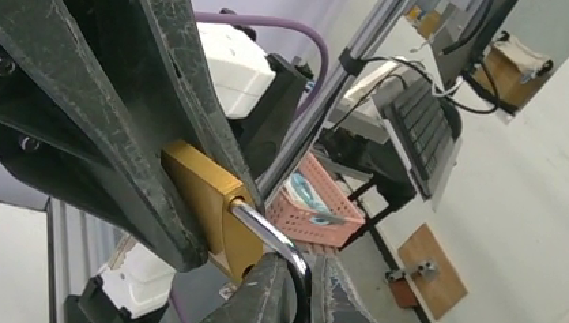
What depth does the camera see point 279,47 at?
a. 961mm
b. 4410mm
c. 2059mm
a

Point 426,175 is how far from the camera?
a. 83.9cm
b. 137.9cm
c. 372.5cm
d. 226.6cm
a

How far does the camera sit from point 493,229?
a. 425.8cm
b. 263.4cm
b

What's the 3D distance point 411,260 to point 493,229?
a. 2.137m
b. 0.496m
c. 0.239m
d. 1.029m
b

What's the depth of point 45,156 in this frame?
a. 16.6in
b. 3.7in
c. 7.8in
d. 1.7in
c

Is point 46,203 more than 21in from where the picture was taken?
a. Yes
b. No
a

